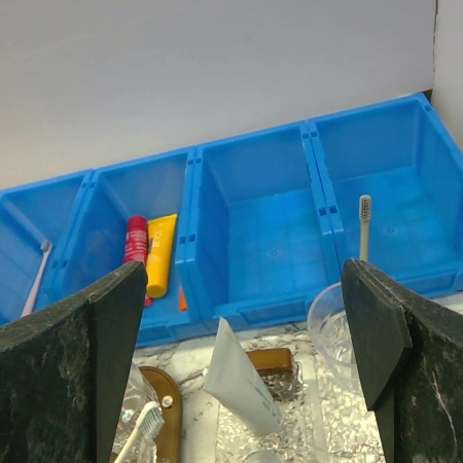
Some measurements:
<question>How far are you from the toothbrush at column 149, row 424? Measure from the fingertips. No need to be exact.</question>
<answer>18 centimeters</answer>
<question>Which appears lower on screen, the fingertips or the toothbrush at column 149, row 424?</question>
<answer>the toothbrush at column 149, row 424</answer>
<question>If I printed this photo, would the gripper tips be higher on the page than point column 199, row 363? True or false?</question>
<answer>true</answer>
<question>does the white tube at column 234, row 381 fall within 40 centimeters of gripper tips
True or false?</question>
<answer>true</answer>
